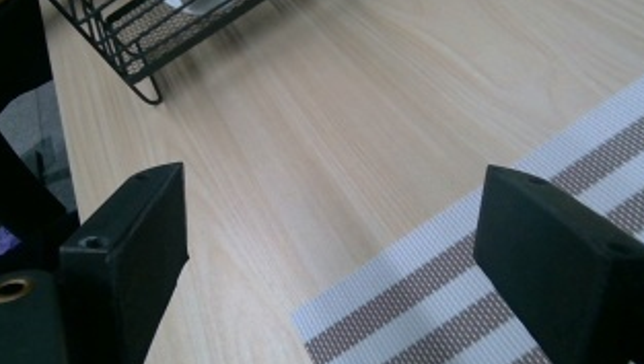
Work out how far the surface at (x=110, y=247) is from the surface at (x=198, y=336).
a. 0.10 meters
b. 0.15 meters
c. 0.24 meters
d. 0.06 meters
b
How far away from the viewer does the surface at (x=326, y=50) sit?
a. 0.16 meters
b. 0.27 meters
b
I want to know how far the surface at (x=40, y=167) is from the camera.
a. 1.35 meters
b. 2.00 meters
a
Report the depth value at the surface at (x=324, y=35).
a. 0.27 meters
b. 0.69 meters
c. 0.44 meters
a
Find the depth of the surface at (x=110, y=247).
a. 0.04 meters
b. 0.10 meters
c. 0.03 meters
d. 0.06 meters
d
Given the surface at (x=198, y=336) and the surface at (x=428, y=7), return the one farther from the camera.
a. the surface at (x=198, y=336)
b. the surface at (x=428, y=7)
b
